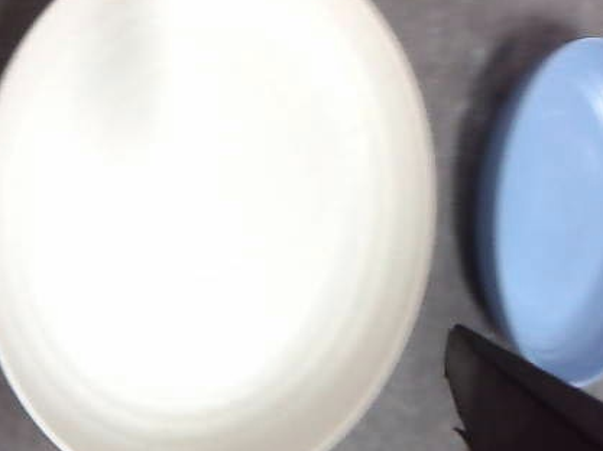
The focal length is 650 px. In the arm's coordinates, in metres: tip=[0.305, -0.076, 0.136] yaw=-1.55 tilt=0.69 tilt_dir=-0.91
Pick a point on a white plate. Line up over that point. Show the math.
White plate: at (203, 205)
Where the gripper would land: (28, 292)
Offset right in the image ≈ 0.072 m
Offset up in the image ≈ 0.028 m
Image right, in the arm's axes = (cos(yaw), sin(yaw)) = (cos(-1.55), sin(-1.55)) = (0.021, -1.000)
Image up, in the arm's axes = (-sin(yaw), cos(yaw)) = (1.000, 0.021)
Move = offset right × image right + offset up × image up = 0.072 × (0.021, -1.000) + 0.028 × (1.000, 0.021) = (0.030, -0.071) m
New position = tip + move = (0.305, -0.076) + (0.030, -0.071) = (0.335, -0.147) m
Length of the move = √(0.030² + (-0.071)²) = 0.077 m
Lined up before the move (within 0.02 m)? 0.077 ≥ 0.02, so no
